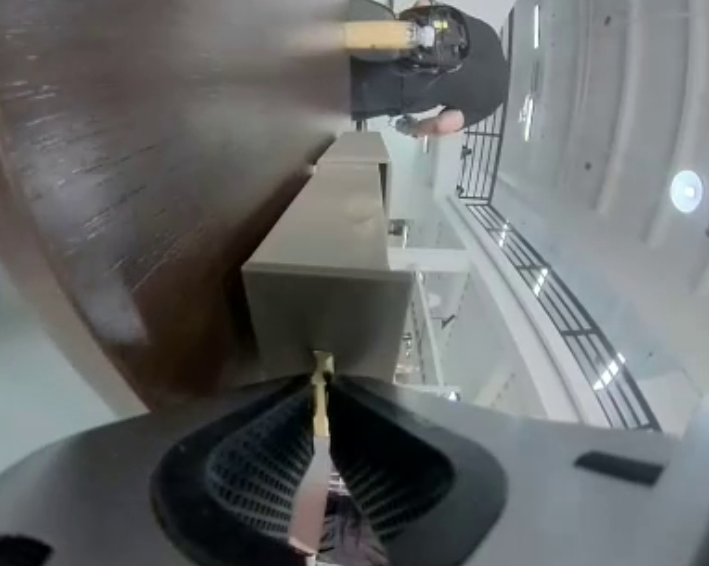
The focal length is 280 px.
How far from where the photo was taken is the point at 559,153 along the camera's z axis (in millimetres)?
5647

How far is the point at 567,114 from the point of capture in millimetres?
5178

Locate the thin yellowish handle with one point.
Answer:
[322,381]

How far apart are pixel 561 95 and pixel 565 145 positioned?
1264 mm

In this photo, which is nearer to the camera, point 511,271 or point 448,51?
point 448,51

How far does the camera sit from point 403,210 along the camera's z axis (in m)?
6.645

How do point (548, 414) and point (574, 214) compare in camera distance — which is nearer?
point (548, 414)

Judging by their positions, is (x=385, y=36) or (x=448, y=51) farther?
(x=448, y=51)

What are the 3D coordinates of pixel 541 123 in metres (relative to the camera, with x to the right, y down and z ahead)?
(5.058, -3.957, 6.079)

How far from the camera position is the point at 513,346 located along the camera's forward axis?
2.564 meters

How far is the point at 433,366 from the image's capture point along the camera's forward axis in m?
2.532

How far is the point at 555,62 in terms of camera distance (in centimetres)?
496.7

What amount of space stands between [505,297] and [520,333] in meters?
0.542

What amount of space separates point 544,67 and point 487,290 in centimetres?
685.1

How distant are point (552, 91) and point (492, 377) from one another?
7.035 meters

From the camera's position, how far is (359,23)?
0.408 meters

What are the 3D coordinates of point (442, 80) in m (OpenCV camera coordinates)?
(0.376, -0.784, 0.930)

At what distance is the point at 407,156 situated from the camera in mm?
5787
